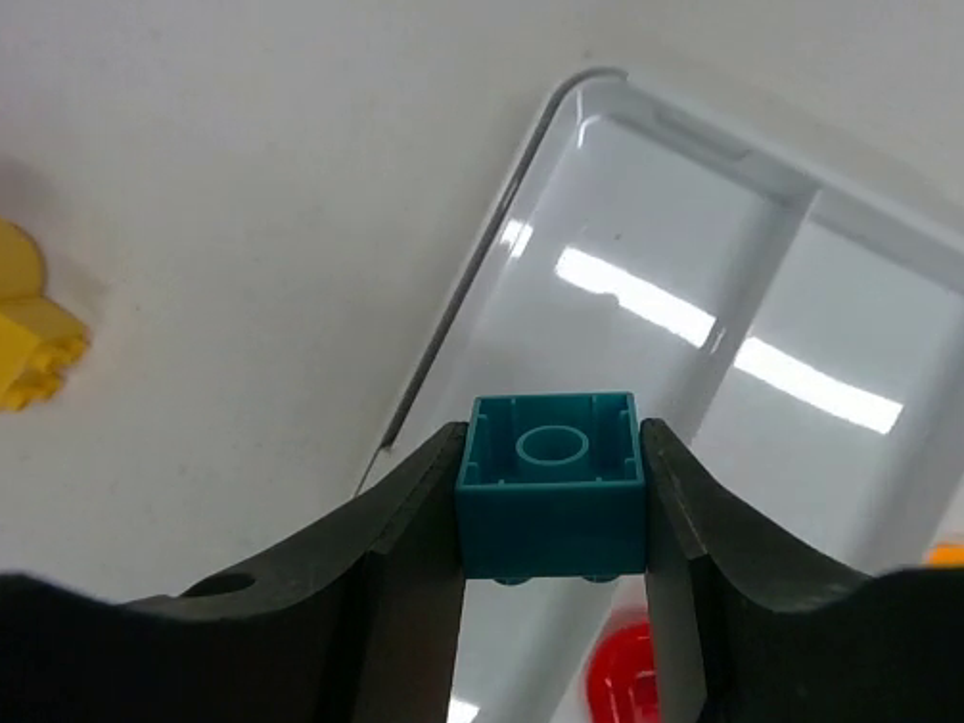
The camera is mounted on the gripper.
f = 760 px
1. Does the end effector need a leftward or rightward shift to align with the yellow curved lego @ (25,338)? Reply in plain English.
Left, no doubt.
2. Compute the depth of the yellow curved lego @ (25,338) in camera coordinates. Reply in plain English.
236 millimetres, roughly.
